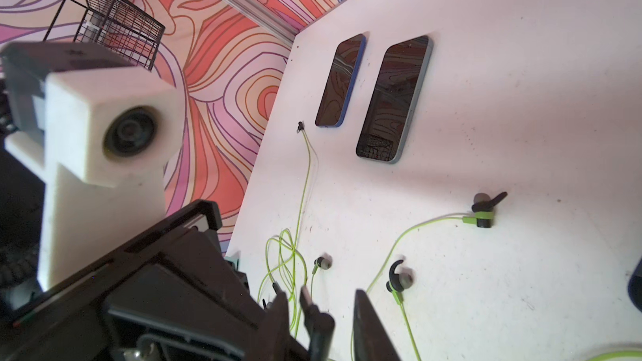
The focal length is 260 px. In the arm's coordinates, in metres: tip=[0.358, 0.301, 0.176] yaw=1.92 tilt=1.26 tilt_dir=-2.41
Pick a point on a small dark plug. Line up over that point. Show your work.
Small dark plug: at (317, 322)
Spot straight below the gripper: (506, 332)
Gap right in the image ~ -0.002 m
Gap up in the image ~ -0.005 m (as if seen from straight overhead; perspective puts the point's pixel above the landing spot)
Image right, in the arm's axes = (cos(yaw), sin(yaw)) = (cos(1.92), sin(1.92)) = (-0.342, 0.940)
Image up, in the arm's axes = (-sin(yaw), cos(yaw)) = (-0.940, -0.342)
Move = gap right * image right + gap up * image up = -0.002 * (-0.342, 0.940) + (-0.005) * (-0.940, -0.342) = (0.005, 0.000) m
New position = tip + move = (0.358, 0.301) + (0.005, 0.000) = (0.363, 0.301) m
Length of the move = sqrt(0.005**2 + 0.000**2) = 0.005 m
Lined up to begin with (within 0.02 m)? 0.005 < 0.02, so yes
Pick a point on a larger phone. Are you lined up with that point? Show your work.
Larger phone: at (395, 99)
Spot straight below the gripper: (506, 332)
Gap right in the image ~ -0.036 m
Gap up in the image ~ 0.229 m
Image right, in the arm's axes = (cos(yaw), sin(yaw)) = (cos(1.92), sin(1.92)) = (-0.342, 0.940)
Image up, in the arm's axes = (-sin(yaw), cos(yaw)) = (-0.940, -0.342)
Move = gap right * image right + gap up * image up = -0.036 * (-0.342, 0.940) + 0.229 * (-0.940, -0.342) = (-0.203, -0.112) m
New position = tip + move = (0.358, 0.301) + (-0.203, -0.112) = (0.155, 0.189) m
Length of the move = sqrt((-0.203)**2 + (-0.112)**2) = 0.232 m
Lined up (within 0.02 m)? 0.232 >= 0.02, so no
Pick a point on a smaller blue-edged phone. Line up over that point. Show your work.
Smaller blue-edged phone: at (341, 80)
Spot straight below the gripper: (506, 332)
Gap right in the image ~ -0.123 m
Gap up in the image ~ 0.338 m
Image right, in the arm's axes = (cos(yaw), sin(yaw)) = (cos(1.92), sin(1.92)) = (-0.342, 0.940)
Image up, in the arm's axes = (-sin(yaw), cos(yaw)) = (-0.940, -0.342)
Move = gap right * image right + gap up * image up = -0.123 * (-0.342, 0.940) + 0.338 * (-0.940, -0.342) = (-0.276, -0.231) m
New position = tip + move = (0.358, 0.301) + (-0.276, -0.231) = (0.082, 0.070) m
Length of the move = sqrt((-0.276)**2 + (-0.231)**2) = 0.360 m
Lined up to begin with (within 0.02 m)? 0.360 >= 0.02, so no
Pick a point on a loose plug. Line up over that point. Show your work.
Loose plug: at (301, 127)
Spot straight below the gripper: (506, 332)
Gap right in the image ~ -0.243 m
Gap up in the image ~ 0.325 m
Image right, in the arm's axes = (cos(yaw), sin(yaw)) = (cos(1.92), sin(1.92)) = (-0.342, 0.940)
Image up, in the arm's axes = (-sin(yaw), cos(yaw)) = (-0.940, -0.342)
Move = gap right * image right + gap up * image up = -0.243 * (-0.342, 0.940) + 0.325 * (-0.940, -0.342) = (-0.222, -0.340) m
New position = tip + move = (0.358, 0.301) + (-0.222, -0.340) = (0.136, -0.039) m
Length of the move = sqrt((-0.222)**2 + (-0.340)**2) = 0.406 m
Lined up to begin with (within 0.02 m)? 0.406 >= 0.02, so no
